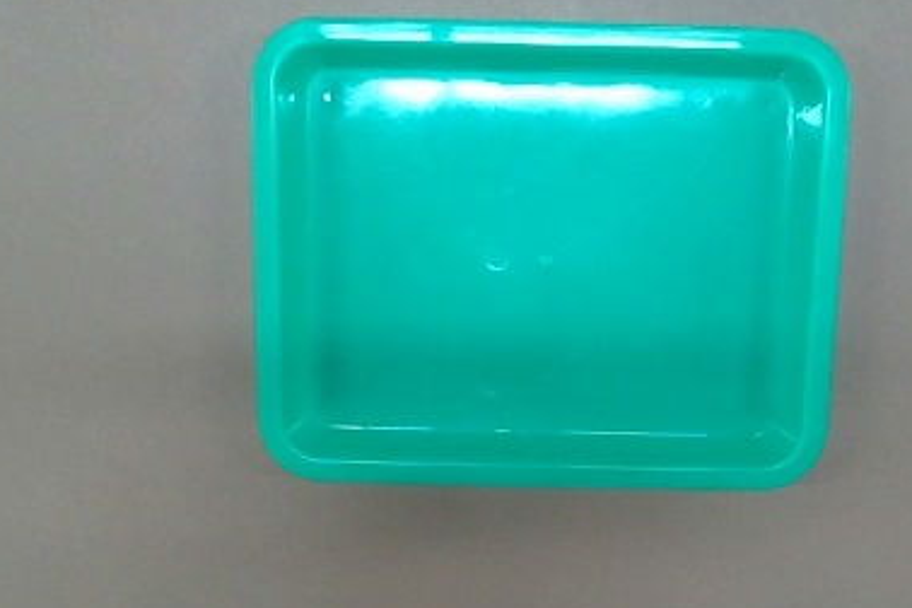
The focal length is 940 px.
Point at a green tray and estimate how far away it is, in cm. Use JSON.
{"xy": [548, 244], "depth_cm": 55.3}
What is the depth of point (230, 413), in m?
0.57
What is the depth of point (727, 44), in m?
0.51
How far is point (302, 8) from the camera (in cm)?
53.3
